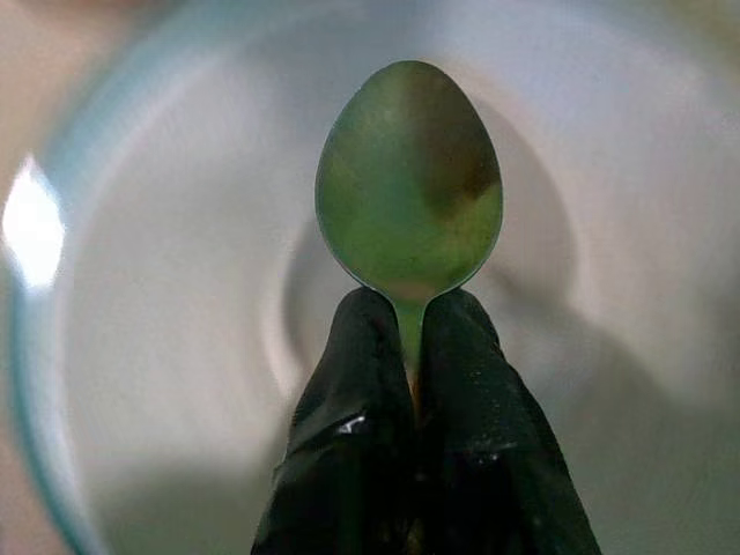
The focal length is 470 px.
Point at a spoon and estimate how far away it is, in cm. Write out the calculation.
Position in the image: (409, 201)
Edge pixels: (343, 266), (500, 179)
Size in pixels = √((500 − 343)² + (266 − 179)²) = 179 px
Actual size ≈ 4.1 cm
Distance from the camera = focal length × actual size ÷ size in pixels = 470 × 4.1 ÷ 179 = 10.8 cm
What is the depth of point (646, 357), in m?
0.109
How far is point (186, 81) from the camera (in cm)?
13.7
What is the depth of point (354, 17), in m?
0.130
